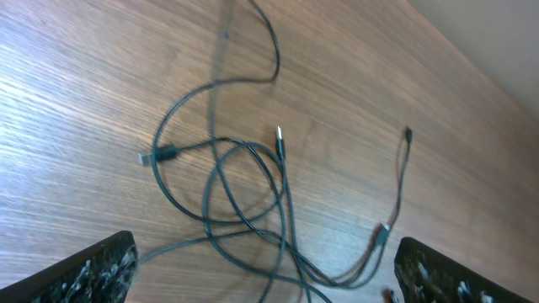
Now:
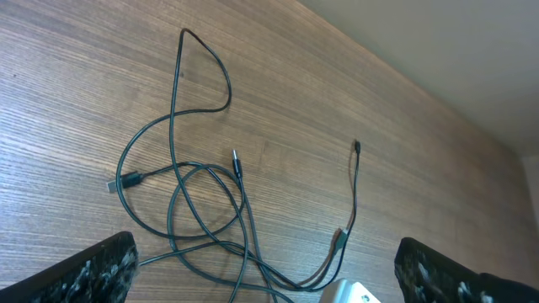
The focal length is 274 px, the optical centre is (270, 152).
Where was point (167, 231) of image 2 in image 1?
[201, 212]
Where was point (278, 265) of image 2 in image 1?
[314, 258]
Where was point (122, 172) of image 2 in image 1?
[159, 144]
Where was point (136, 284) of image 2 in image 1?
[166, 268]
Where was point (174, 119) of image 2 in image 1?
[216, 88]
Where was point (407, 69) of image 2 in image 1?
[471, 49]
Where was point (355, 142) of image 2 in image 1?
[407, 129]
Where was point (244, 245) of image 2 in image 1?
[281, 234]
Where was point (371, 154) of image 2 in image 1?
[422, 144]
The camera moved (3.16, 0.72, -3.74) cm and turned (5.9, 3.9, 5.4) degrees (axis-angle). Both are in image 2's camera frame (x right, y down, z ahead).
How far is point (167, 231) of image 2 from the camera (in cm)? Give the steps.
In image 1: (201, 212)
Lens distortion: small
With the camera's turn undone = (201, 212) rotated by (-5.9, -3.9, -5.4) degrees = (186, 251)
Parallax in y = 251 − 231 = 20 px
Pixels from centre = 251 − 152 = 99 px
Depth = (focal length × move down − pixels from centre × move ahead) ÷ parallax = (274 × 0.72 − 99 × (-3.74)) ÷ 20 = (197.28 − (-370.26)) ÷ 20 = 567.54 ÷ 20 = 28.4 cm
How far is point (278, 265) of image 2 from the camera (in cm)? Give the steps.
In image 1: (314, 258)
Lens distortion: small
With the camera's turn undone = (314, 258) rotated by (-5.9, -3.9, -5.4) degrees = (308, 287)
Parallax in x = 308 − 278 = 30 px
Pixels from centre = 308 − 270 = 38 px
Depth = (focal length × move right − pixels from centre × move ahead) ÷ parallax = (274 × 3.16 − 38 × (-3.74)) ÷ 30 = (865.84 − (-142.12)) ÷ 30 = 1007.96 ÷ 30 = 33.6 cm
